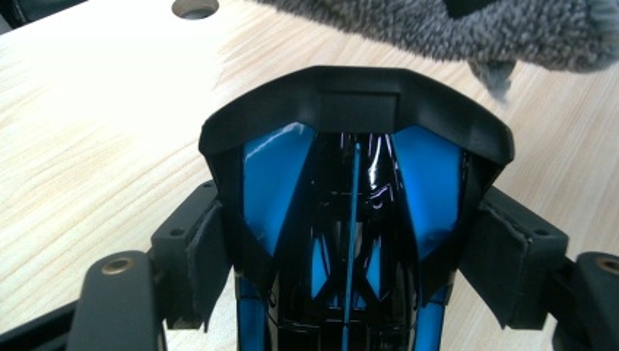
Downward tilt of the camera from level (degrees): 59
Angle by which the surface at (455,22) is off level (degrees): 56
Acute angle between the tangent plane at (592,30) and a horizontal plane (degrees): 77
